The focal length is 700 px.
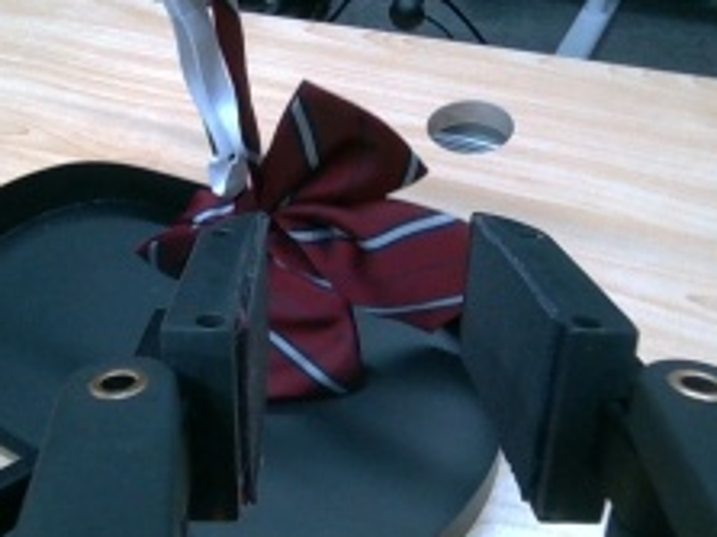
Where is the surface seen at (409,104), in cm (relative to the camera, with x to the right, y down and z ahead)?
(3.1, -10.1, 43.1)

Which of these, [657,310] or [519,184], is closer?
[657,310]

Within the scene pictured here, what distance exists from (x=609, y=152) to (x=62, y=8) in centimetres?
44.9

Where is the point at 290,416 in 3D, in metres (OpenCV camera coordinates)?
(-0.028, 0.061, 0.292)

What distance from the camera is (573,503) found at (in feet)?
0.27

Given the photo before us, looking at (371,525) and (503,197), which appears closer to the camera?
(371,525)

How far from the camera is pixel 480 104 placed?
0.43 metres

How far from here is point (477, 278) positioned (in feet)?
0.33

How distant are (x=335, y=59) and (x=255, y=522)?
12.43 inches

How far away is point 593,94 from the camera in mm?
422

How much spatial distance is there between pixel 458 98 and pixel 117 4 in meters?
0.31

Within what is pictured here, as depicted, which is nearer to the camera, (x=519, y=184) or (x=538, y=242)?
(x=538, y=242)

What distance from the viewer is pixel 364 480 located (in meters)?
0.27

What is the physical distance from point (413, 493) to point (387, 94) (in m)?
0.26

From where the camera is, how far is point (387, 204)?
0.839 feet

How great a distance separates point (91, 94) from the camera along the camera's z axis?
0.47m

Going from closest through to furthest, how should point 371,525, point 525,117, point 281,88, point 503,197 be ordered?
point 371,525 → point 503,197 → point 525,117 → point 281,88

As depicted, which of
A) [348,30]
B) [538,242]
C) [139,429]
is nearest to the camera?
[139,429]

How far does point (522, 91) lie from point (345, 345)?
0.22 meters

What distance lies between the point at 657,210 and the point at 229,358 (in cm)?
32.7

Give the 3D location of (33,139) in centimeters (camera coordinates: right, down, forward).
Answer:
(-21.3, -8.5, 44.2)

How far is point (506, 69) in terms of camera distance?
0.45m

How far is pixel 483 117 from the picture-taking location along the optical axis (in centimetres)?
42.7
